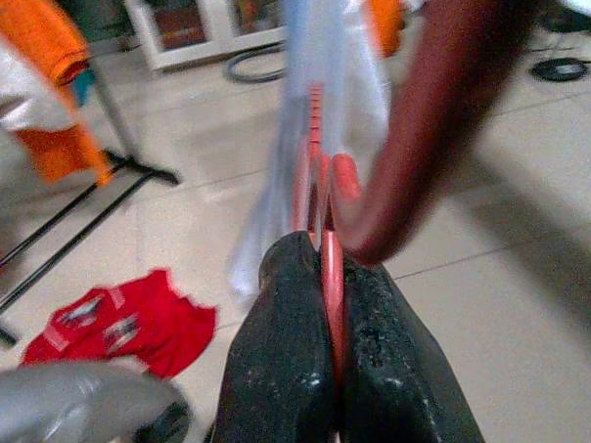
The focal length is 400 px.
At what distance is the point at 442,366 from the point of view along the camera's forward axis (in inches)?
2.38

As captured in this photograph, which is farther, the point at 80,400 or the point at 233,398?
the point at 80,400

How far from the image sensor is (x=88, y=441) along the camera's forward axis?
15.86 inches

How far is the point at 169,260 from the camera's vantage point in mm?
1104

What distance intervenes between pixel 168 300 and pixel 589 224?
107.3cm

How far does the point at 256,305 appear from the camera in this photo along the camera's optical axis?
2.71 inches

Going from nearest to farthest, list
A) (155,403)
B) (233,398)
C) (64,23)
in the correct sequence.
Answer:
(233,398) < (155,403) < (64,23)

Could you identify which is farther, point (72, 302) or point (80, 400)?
point (72, 302)

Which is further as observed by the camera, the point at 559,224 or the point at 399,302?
the point at 559,224

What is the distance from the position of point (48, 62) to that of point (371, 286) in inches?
43.01

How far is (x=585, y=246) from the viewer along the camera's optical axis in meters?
0.96

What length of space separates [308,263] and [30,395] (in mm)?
393

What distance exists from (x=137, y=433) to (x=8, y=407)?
216 mm

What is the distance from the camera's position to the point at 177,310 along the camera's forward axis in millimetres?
989

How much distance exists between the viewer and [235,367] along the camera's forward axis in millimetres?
62

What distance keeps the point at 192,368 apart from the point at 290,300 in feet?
3.01

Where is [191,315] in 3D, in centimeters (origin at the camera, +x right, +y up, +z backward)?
(-25.8, -23.2, -97.5)

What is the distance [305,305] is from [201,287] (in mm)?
1009

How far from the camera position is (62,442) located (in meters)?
0.37

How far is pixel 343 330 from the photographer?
0.216ft

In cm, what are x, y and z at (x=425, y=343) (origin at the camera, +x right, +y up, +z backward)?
(2.0, -1.9, -6.2)

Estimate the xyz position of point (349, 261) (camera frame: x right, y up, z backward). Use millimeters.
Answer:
(10, -7, -73)

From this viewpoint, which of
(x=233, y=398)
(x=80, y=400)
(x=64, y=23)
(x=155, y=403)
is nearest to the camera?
(x=233, y=398)
